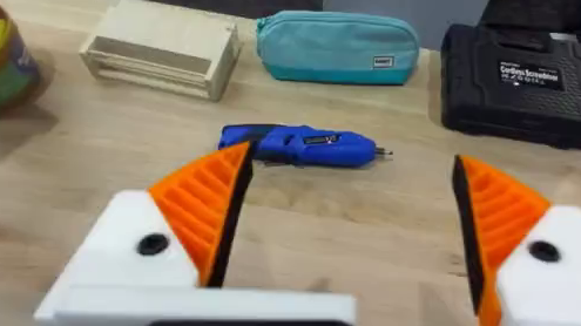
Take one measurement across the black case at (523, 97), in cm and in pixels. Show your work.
Actual size ≈ 15.2 cm
Opposite edges: (517, 138), (532, 40)
Size in pixels = √((532 - 517)² + (138 - 40)²) = 99 px
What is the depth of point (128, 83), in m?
0.624
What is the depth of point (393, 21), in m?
0.601
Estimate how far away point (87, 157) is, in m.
0.560
